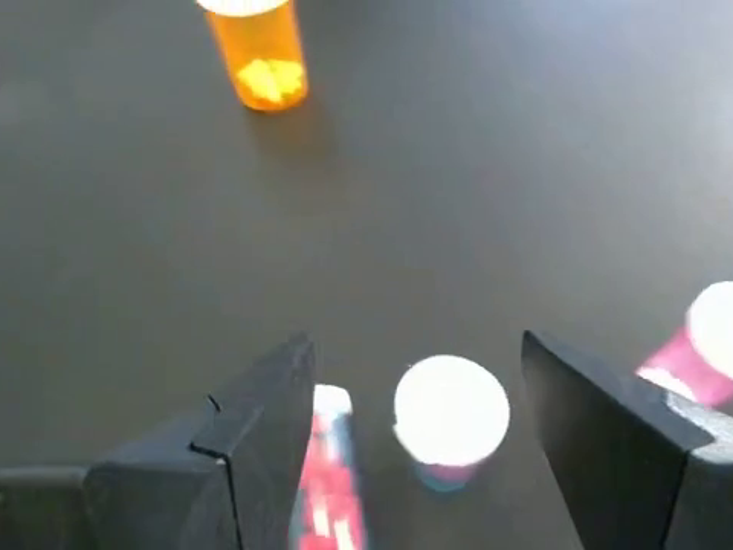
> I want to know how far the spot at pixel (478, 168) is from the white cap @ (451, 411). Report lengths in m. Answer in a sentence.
In the real scene, the spot at pixel (478, 168) and the white cap @ (451, 411) are separated by 0.156 m, point to point.
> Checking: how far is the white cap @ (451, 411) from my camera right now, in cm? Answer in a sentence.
The camera sees the white cap @ (451, 411) at a depth of 12.3 cm.
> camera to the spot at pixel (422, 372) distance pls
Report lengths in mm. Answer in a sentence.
Seen from the camera, the spot at pixel (422, 372) lies at a depth of 130 mm.
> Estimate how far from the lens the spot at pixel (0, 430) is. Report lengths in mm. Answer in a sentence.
The camera is separated from the spot at pixel (0, 430) by 196 mm.
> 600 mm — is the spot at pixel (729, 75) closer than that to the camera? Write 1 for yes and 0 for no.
1
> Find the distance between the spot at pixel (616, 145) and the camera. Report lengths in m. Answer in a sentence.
From the viewpoint of this photo, the spot at pixel (616, 145) is 0.248 m away.
